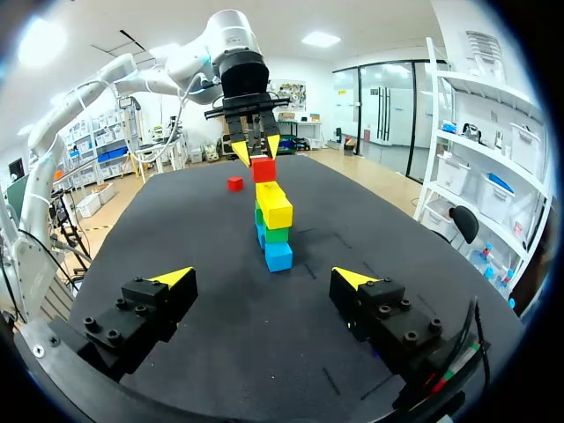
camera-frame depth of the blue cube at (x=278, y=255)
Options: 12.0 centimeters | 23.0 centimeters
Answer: 23.0 centimeters
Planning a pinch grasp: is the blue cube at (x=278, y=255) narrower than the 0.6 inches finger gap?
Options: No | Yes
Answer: No
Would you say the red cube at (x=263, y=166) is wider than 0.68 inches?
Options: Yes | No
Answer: Yes
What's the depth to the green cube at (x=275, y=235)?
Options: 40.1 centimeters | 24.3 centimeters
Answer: 24.3 centimeters
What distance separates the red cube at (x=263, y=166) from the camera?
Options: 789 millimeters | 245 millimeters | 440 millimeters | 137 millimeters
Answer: 245 millimeters
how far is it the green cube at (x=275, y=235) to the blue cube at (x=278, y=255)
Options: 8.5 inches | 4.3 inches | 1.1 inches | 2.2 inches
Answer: 1.1 inches
